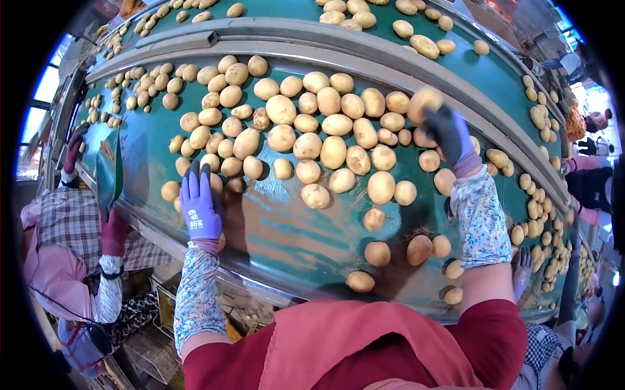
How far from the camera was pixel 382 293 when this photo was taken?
422mm

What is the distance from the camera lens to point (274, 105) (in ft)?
1.256

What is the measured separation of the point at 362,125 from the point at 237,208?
1.086ft

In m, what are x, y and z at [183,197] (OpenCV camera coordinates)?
(-0.269, -0.013, 0.319)

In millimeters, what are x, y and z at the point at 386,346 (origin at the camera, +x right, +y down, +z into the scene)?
(84, 189, 204)

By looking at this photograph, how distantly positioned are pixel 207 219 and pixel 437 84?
1.881 feet

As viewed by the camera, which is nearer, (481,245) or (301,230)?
(481,245)

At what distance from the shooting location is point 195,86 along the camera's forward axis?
0.428 m

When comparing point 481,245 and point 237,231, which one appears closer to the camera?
point 481,245

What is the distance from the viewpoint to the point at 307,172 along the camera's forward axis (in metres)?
0.386

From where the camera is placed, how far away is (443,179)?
38.4cm

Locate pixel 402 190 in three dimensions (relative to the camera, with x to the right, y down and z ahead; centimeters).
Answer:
(16.6, -2.7, 38.8)

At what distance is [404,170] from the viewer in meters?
0.422

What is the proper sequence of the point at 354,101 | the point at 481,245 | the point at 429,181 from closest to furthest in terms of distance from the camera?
1. the point at 481,245
2. the point at 354,101
3. the point at 429,181

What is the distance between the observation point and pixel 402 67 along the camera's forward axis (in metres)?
0.346

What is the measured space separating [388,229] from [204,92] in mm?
617

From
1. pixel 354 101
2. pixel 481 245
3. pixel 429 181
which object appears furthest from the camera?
pixel 429 181

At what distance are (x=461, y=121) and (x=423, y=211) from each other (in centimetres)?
22.9

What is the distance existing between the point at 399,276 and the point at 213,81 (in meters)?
0.668

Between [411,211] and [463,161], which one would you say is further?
[411,211]

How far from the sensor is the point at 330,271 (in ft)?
1.419

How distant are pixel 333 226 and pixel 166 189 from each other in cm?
42.3

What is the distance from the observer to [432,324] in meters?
0.220
